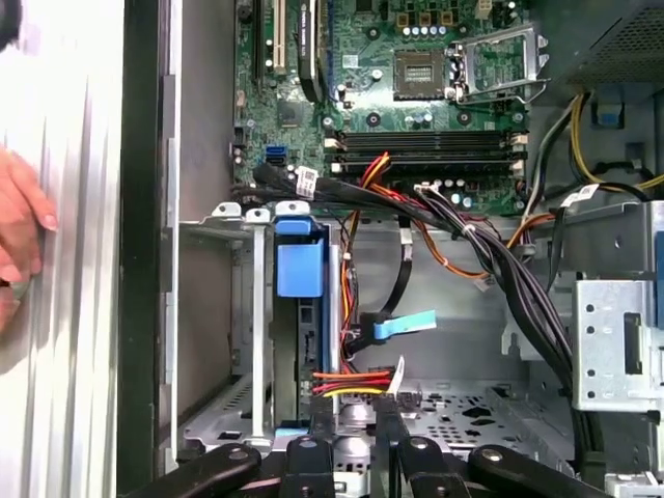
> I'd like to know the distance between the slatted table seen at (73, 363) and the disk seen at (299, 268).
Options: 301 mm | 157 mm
301 mm
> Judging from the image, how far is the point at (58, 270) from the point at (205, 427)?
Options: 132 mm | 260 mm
260 mm
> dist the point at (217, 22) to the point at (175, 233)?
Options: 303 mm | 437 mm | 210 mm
210 mm
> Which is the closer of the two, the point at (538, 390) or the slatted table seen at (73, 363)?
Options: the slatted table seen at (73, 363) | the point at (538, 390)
the point at (538, 390)
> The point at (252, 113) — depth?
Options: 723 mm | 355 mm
355 mm
